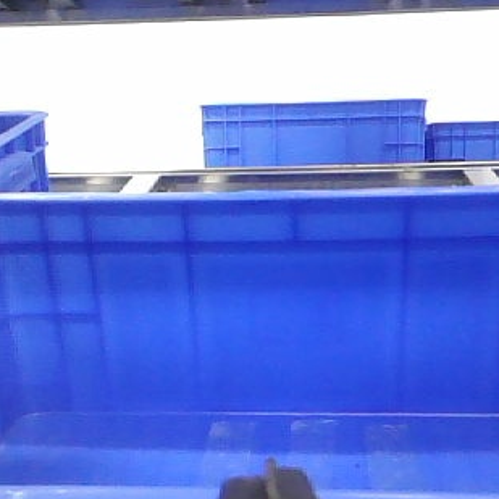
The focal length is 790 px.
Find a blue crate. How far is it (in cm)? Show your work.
Pixel: (369, 131)
Endpoints: (204, 136), (424, 130)
Span in the image = √((424 − 204)² + (136 − 130)²) = 220 px
Real span ≈ 42.2 cm
Depth = focal length × real span ÷ span in the image = 790 × 42.2 ÷ 220 = 151.5 cm
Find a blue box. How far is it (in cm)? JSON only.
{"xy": [454, 141], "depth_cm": 184.2}
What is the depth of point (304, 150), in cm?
154.2
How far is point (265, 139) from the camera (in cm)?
154.3
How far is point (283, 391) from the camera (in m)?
0.55
